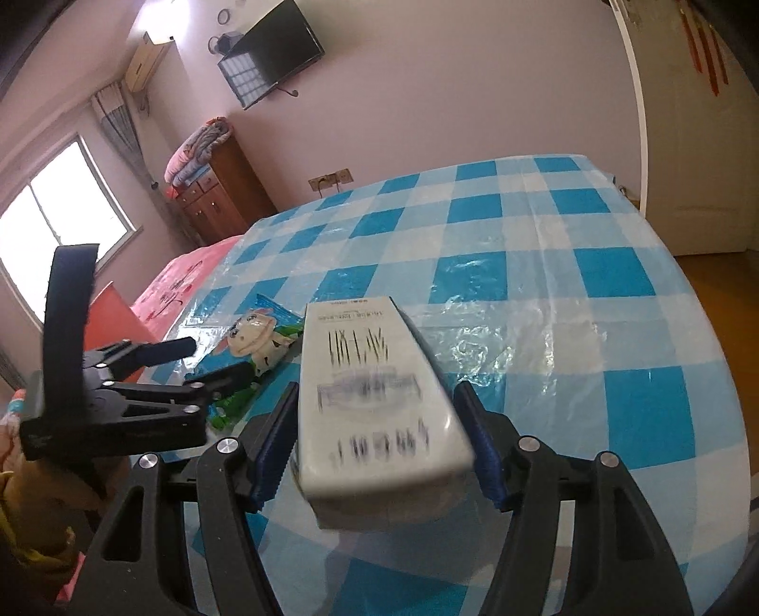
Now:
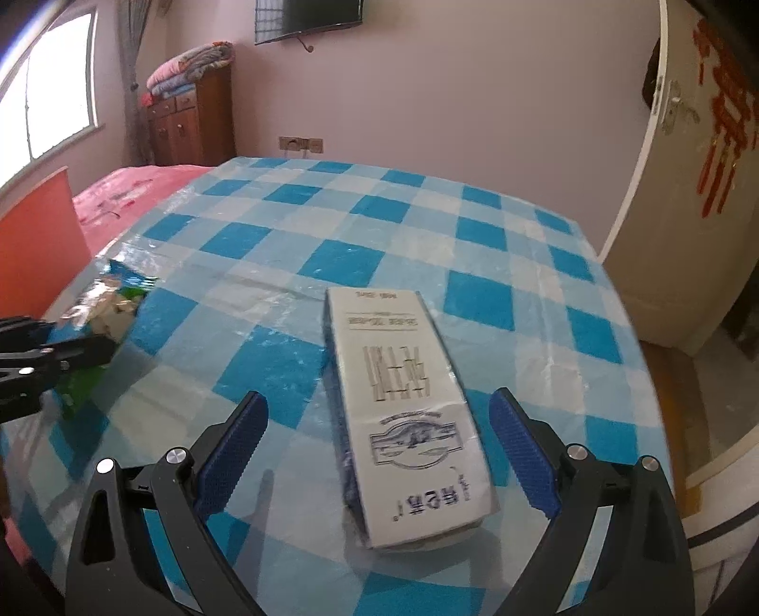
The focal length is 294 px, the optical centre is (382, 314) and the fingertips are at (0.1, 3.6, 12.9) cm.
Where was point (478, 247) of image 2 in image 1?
[470, 223]
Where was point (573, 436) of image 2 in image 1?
[585, 400]
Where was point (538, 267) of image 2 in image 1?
[538, 220]
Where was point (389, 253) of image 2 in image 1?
[381, 263]
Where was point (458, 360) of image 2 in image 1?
[442, 347]
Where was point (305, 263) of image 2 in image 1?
[313, 297]
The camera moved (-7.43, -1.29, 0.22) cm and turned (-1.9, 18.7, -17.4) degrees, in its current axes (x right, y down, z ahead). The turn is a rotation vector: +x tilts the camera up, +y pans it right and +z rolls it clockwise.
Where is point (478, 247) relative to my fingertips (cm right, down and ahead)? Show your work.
Match in image 1: (470, 223)
Lens distortion: small
With the camera's turn undone = (470, 223) rotated by (1.9, -18.7, 17.4) degrees = (397, 233)
Shift in x = 397 − 478 = -81 px
Pixels from centre = 397 − 382 = 15 px
Depth = (focal length × move right − pixels from centre × move ahead) / shift = (294 × (-7.43) − 15 × 0.22) / (-81) = (-2184.42 − 3.3) / (-81) = -2187.72 / (-81) = 27.0 cm
Right of the camera ≈ 9.3 cm
Down from the camera ≈ -6.5 cm
From the fingertips = (right, down, depth) − fingertips = (9.3, -6.5, 27.0) − (0.1, 3.6, 12.9) = (9.2, -10.1, 14.1) cm
Would the fingertips close on that exact spot? no
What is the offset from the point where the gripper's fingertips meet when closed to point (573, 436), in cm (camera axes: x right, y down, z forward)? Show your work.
Match in image 1: (585, 400)
Lens distortion: too large to triangulate
Depth ≈ 14.0 cm
Right of the camera ≈ 11.7 cm
Down from the camera ≈ 7.5 cm
From the fingertips = (right, down, depth) − fingertips = (11.7, 7.5, 14.0) − (0.1, 3.6, 12.9) = (11.6, 3.9, 1.1) cm
Would the fingertips close on that exact spot? no
